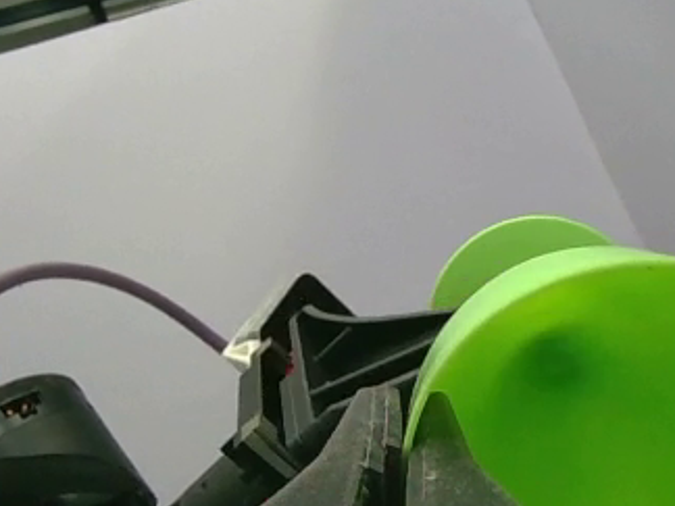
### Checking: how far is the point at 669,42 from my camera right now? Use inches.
33.2 in

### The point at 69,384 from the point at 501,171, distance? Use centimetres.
76.2 cm

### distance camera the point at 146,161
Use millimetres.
921 mm

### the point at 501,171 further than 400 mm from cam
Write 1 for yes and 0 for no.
1

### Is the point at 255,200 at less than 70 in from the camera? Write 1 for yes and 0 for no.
1

